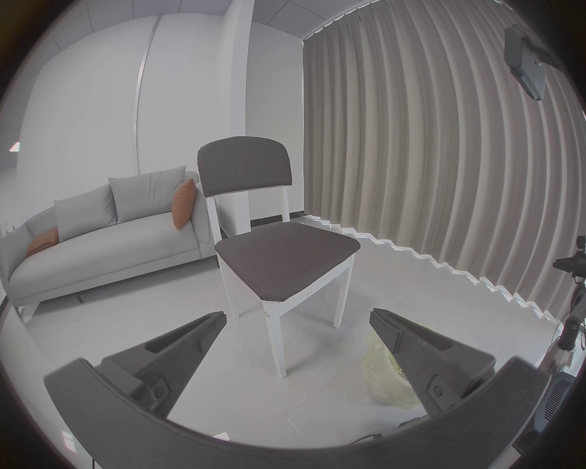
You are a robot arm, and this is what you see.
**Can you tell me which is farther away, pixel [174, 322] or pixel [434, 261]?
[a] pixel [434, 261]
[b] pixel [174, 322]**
[a]

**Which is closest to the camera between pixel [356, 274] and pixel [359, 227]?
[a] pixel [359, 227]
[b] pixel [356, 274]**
[b]

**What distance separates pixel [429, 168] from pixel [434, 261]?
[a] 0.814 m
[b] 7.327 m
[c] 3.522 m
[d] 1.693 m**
[a]

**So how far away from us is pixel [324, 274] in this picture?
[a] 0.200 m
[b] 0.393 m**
[b]

